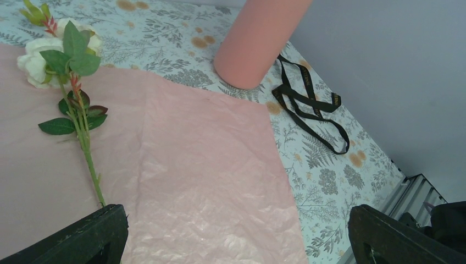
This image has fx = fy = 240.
> Looking down the gripper's axis, how far ahead of the tips is the white flower near (31, 61) (millimetres)? Tell me briefly.
About 254 mm.
> What's the planar correction from the current tool axis to the white flower near (31, 61) (millimetres)? Answer in a sentence.
Move 281 mm left and 22 mm up.
> Is the pink sheet near (187, 159) left or right of the gripper, and by how much (millimetres)? Tell me briefly.
About 82 mm left.
> Tell me how much farther the gripper must advance to line up with the pink sheet near (187, 159). (in millimetres) Tell me briefly.
Around 259 mm forward.
